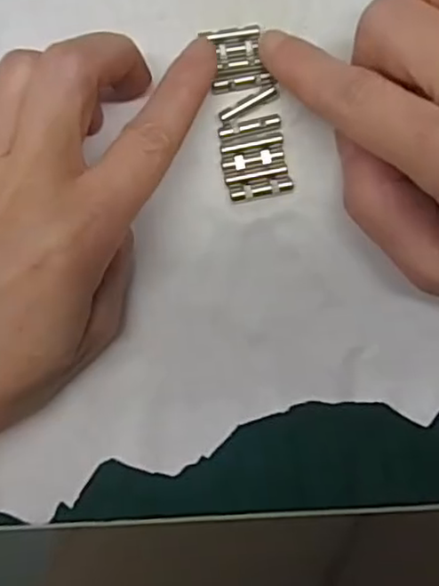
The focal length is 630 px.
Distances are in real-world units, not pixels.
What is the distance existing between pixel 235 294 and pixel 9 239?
0.077 metres

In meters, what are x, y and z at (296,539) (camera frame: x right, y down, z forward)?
(0.039, 0.131, 0.396)

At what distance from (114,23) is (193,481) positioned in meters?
0.151

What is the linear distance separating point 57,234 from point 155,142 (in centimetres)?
3.8

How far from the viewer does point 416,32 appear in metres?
0.161

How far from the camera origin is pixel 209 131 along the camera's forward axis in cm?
20.2

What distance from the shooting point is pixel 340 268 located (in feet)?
0.694

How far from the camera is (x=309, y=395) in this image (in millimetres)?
214

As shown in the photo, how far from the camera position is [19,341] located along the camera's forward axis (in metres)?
0.172

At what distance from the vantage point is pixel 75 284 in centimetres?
17.2

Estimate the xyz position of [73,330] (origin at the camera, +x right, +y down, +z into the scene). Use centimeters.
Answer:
(-4.1, 1.0, 18.0)

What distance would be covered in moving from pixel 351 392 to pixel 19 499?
11.2 cm

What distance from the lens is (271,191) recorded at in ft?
0.671

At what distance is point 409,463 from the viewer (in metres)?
0.218

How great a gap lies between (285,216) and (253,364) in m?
0.048

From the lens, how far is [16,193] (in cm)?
16.6

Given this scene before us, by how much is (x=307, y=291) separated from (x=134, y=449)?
0.246 feet

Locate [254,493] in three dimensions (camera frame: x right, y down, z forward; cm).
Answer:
(0.9, 6.1, 22.0)
